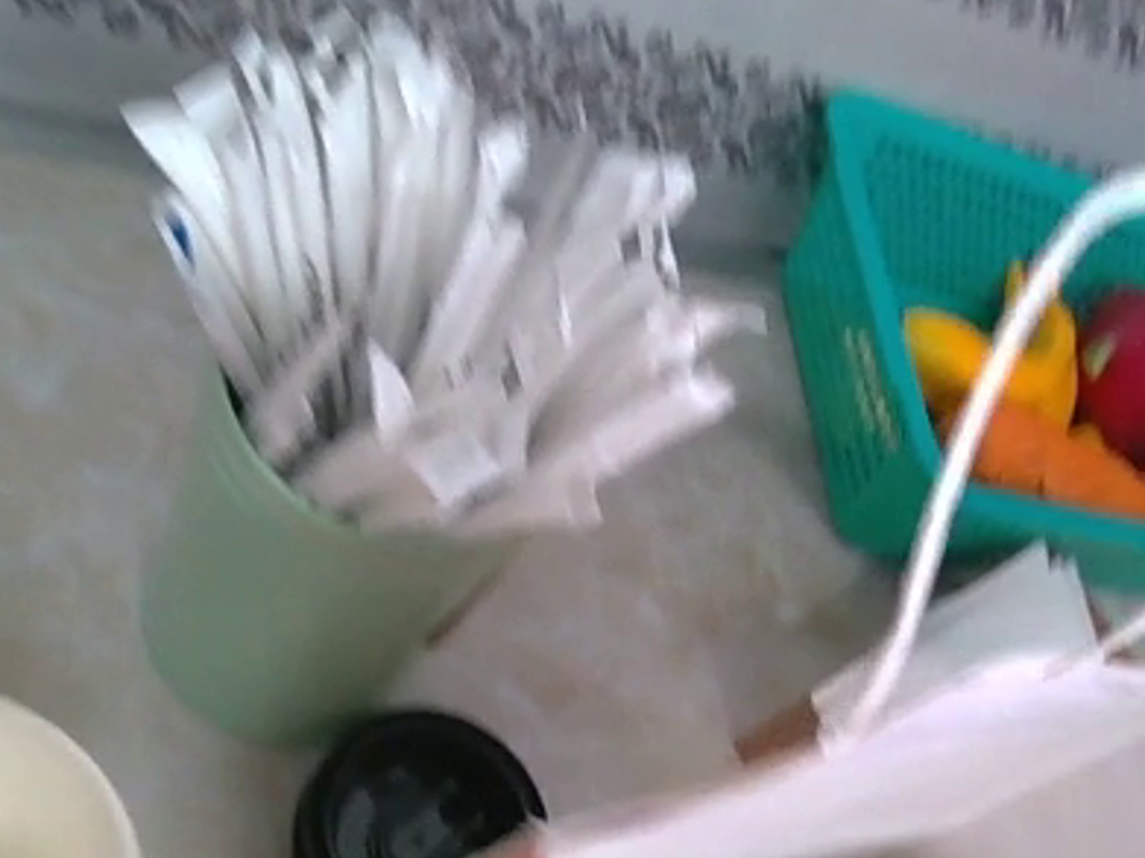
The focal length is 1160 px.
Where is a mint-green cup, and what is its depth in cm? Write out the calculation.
Location: (285, 616)
Edge pixels: (166, 524), (405, 660)
Apparent span = sqrt((405 - 166)^2 + (660 - 524)^2) = 275 px
Physical span: about 8.6 cm
Depth = focal length * physical span / apparent span = 1160 * 8.6 / 275 = 36.3 cm
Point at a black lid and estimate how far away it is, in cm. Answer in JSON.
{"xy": [417, 792], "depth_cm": 42.2}
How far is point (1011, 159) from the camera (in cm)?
66.6
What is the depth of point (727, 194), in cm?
66.4
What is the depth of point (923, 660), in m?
0.533
